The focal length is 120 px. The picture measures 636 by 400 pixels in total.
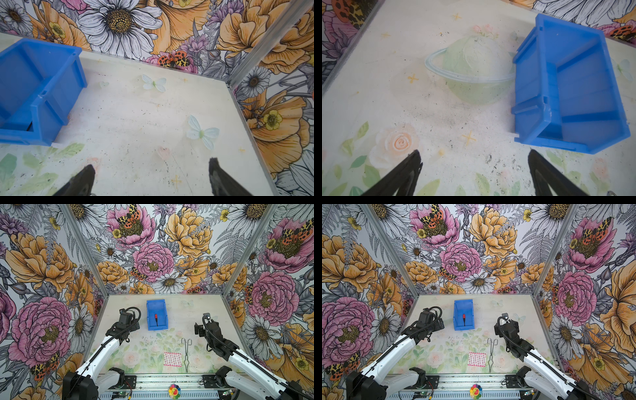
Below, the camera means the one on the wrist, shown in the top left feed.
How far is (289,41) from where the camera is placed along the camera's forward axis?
41.3 centimetres

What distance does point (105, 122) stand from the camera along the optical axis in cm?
31.9

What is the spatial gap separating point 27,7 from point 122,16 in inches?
14.90

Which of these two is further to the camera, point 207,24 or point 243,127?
point 207,24

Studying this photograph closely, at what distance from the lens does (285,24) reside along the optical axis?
0.421 metres

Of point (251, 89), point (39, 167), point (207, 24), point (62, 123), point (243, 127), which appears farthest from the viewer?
point (251, 89)

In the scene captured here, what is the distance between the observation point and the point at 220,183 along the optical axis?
2.86 inches

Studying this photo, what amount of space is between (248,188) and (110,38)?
2.196 feet

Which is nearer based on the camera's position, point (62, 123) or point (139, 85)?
point (62, 123)

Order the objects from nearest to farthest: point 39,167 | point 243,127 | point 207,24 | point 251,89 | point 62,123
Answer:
point 39,167 < point 62,123 < point 243,127 < point 207,24 < point 251,89

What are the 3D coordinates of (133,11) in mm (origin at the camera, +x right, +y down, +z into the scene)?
(-89, -299, 438)

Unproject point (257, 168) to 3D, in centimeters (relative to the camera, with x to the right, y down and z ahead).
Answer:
(28.2, 18.5, 33.1)

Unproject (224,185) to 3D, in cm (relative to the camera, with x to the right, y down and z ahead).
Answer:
(4.0, 4.9, 6.9)

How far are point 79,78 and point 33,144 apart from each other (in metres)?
0.194

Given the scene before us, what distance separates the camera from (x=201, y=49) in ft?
1.712

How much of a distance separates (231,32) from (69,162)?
64.7 cm

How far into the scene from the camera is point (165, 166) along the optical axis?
281 millimetres

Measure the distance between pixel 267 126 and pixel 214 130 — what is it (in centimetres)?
19.8

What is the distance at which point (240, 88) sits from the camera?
57.0 cm

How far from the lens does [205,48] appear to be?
518 mm

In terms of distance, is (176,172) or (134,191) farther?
(176,172)

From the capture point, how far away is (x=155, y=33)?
0.486 meters

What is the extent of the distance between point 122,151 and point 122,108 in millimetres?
124
